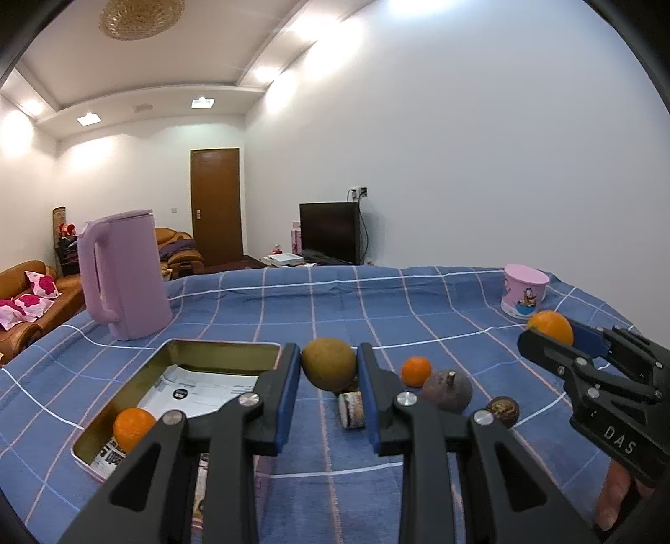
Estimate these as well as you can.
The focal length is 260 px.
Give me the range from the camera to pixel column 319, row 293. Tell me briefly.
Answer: Its depth is about 0.466 meters.
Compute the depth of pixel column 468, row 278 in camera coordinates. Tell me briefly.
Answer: Pixel column 468, row 278 sits about 0.483 meters away.
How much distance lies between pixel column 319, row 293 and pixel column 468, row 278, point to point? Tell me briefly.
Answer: Close to 0.315 meters.
